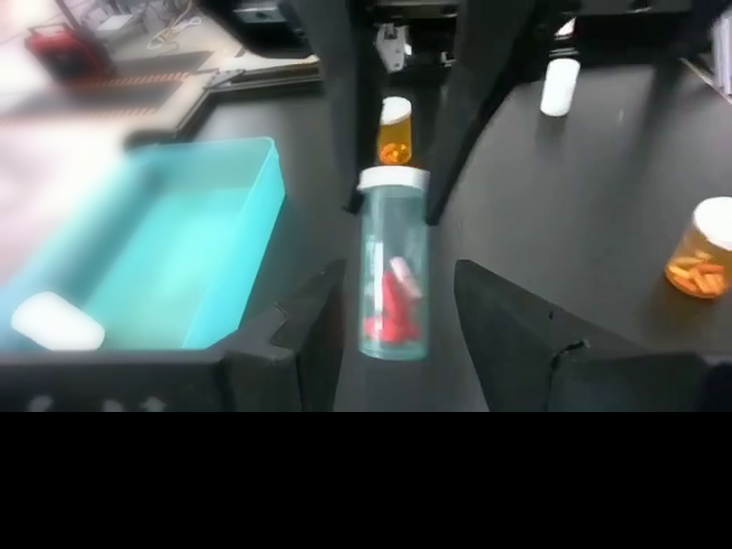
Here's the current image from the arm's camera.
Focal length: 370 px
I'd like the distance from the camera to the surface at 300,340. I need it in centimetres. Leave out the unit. 6.1
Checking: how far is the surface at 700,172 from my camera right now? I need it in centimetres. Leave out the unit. 36.1
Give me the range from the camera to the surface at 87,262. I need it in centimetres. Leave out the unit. 36.6
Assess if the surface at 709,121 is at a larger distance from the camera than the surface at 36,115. no
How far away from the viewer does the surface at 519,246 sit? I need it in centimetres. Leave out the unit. 33.2
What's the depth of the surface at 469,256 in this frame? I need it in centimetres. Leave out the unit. 33.3
